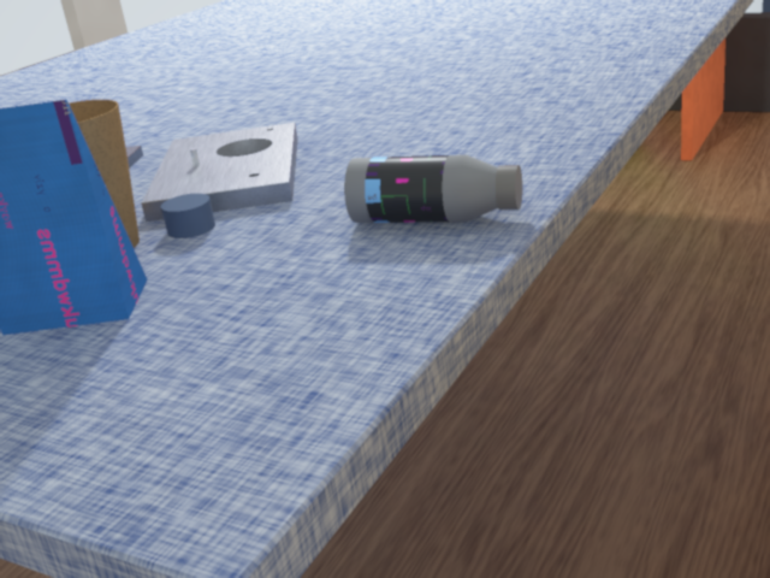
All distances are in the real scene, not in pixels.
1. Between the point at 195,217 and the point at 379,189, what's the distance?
about 14.2 cm
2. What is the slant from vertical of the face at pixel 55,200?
about 0°
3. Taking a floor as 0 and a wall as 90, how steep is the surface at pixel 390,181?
about 54°
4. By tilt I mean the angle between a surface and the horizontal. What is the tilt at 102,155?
about 85°
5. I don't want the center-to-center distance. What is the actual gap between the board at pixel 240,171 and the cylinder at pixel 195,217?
about 1.1 cm
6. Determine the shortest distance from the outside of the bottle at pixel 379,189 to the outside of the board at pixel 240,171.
about 7.0 cm
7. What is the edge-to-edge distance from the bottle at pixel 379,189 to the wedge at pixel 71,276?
about 14.2 cm
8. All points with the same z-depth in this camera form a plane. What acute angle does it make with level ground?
about 64°
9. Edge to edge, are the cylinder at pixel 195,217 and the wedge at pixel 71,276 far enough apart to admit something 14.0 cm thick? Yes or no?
no
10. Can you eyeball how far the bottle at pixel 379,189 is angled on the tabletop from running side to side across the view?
about 16°
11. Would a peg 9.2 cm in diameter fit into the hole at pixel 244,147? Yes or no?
no
